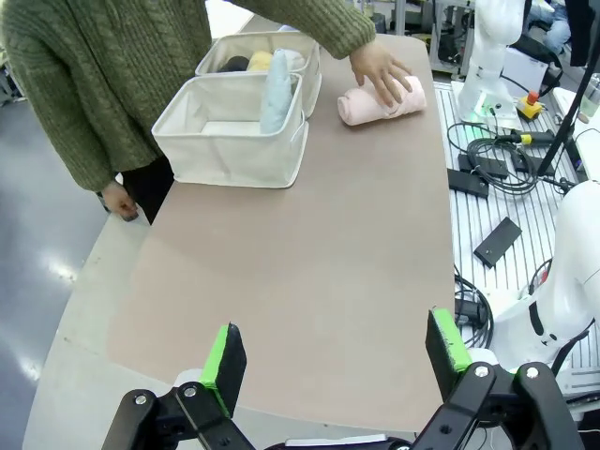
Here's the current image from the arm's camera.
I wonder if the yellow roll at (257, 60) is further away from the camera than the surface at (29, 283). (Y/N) N
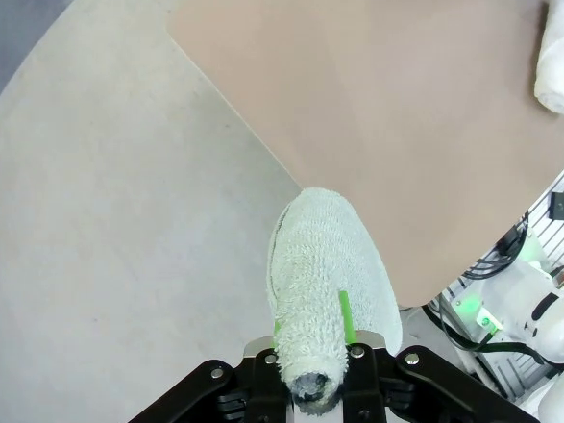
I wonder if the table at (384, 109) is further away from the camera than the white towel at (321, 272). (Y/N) Y
